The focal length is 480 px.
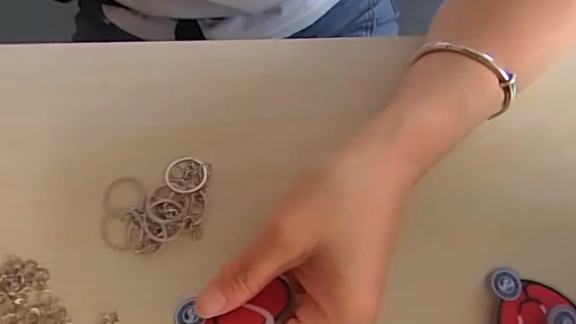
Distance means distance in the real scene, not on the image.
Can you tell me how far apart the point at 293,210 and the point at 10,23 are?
3.928 ft

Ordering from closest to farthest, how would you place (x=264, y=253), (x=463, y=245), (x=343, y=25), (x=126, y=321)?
(x=264, y=253), (x=126, y=321), (x=463, y=245), (x=343, y=25)

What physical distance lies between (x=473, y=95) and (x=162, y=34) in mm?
304

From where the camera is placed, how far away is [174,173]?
288mm

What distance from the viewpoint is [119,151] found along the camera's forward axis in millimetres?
288

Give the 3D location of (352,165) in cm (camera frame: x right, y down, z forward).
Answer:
(2.8, 0.2, 21.7)

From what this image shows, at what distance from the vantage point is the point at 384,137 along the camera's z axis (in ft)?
0.745

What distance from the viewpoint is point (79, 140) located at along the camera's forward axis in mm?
292

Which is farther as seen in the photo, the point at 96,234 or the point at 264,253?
the point at 96,234

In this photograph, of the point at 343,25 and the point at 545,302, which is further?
the point at 343,25

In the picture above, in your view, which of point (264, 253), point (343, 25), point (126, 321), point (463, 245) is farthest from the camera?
point (343, 25)

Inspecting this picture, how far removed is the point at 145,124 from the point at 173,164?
3.1 cm

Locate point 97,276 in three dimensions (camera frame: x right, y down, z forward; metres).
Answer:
(-0.109, 0.066, 0.272)

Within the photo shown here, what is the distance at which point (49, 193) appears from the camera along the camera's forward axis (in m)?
0.286

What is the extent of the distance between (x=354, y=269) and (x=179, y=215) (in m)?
0.116

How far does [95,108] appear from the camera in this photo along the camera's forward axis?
29.3cm

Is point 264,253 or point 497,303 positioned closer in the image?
point 264,253

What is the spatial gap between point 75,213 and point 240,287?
12.6cm

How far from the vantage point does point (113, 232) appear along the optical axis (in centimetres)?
27.9

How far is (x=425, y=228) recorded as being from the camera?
30.0cm

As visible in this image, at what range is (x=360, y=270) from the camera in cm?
20.8

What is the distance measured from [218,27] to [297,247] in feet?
0.946

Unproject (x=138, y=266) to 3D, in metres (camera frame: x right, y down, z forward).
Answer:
(-0.087, 0.060, 0.275)
